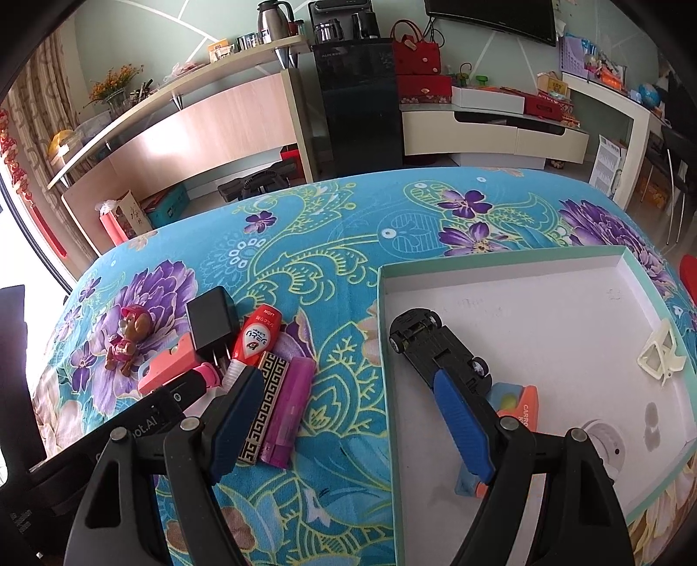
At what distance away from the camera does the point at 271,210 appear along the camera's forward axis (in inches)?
12.45

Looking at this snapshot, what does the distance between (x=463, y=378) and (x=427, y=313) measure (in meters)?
0.050

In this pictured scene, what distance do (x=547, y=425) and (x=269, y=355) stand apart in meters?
0.199

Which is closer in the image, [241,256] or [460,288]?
[460,288]

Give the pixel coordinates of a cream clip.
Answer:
[660, 353]

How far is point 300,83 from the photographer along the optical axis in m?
0.872

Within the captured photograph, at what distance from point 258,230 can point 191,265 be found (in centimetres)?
9.5

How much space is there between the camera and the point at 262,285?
24.5 centimetres

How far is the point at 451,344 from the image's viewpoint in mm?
152

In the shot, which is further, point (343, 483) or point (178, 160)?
point (178, 160)

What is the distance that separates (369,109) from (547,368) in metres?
1.160

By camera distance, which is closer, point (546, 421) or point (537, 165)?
point (546, 421)

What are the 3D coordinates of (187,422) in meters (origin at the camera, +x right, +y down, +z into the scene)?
(-0.052, 0.040, 0.069)

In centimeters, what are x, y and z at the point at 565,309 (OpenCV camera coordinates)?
(18.7, 0.8, 17.3)

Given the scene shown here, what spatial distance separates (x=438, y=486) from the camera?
120mm

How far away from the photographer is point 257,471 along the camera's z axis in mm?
141

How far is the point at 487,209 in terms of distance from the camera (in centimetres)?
26.6

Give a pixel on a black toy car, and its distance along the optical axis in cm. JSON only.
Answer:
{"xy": [429, 344], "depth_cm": 15.6}

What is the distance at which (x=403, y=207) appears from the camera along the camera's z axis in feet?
0.935
